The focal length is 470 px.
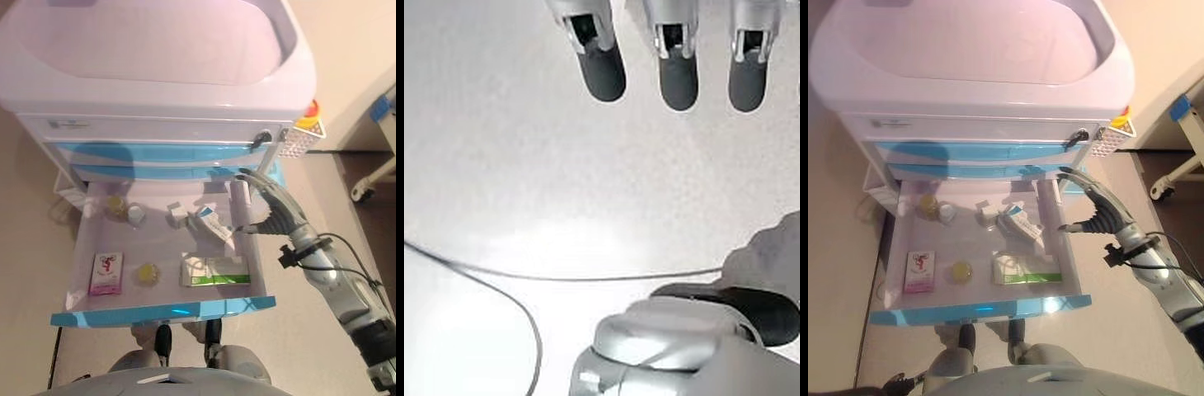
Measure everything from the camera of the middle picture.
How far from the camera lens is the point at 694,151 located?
2.092 ft

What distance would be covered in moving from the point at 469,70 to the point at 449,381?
41.9 centimetres

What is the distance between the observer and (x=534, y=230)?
664mm

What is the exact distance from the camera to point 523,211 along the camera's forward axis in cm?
67.2

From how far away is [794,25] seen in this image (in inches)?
25.01

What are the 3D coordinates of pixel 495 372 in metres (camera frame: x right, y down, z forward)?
(-0.135, 0.230, 0.647)

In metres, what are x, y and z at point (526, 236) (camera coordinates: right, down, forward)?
(-0.097, 0.054, 0.666)

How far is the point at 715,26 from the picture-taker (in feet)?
2.166

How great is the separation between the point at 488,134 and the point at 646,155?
0.217 meters

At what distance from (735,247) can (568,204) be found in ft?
0.766

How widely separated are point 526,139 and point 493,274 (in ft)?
0.614

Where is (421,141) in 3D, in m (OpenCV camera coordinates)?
(-0.236, -0.074, 0.724)

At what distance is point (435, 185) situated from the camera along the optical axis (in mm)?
709

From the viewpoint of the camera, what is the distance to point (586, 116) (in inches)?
26.37

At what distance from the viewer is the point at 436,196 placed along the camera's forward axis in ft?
2.317

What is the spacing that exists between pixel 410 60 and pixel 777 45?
20.01 inches

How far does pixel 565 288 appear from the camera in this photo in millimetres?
644

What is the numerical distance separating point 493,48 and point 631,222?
0.307m
